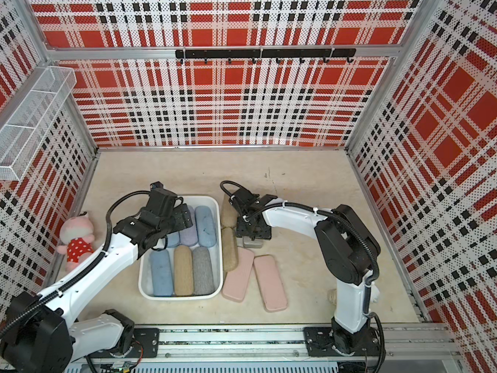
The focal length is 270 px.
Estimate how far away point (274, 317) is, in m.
0.800
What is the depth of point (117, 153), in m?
1.248
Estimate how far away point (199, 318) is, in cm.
80.5
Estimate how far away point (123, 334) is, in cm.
64.7
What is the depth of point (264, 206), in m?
0.690
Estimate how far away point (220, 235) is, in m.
0.887
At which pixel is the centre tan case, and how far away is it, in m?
(183, 271), 0.844 m
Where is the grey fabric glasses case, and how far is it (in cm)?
(203, 284), 81.8 cm
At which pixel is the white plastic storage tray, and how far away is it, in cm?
(216, 202), 96.5 cm
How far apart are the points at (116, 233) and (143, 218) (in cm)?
8.7
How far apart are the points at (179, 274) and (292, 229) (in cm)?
40.5
